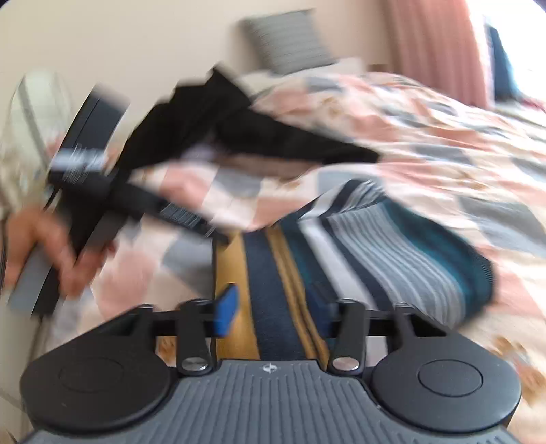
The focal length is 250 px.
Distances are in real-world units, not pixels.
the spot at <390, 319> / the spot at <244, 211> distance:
403 mm
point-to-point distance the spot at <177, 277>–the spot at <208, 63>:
1215 mm
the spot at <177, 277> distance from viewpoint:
321 mm
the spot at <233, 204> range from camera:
495 mm
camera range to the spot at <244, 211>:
463 mm
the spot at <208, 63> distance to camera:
1071 mm
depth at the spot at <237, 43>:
1063 mm
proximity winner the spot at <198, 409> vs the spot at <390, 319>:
the spot at <198, 409>
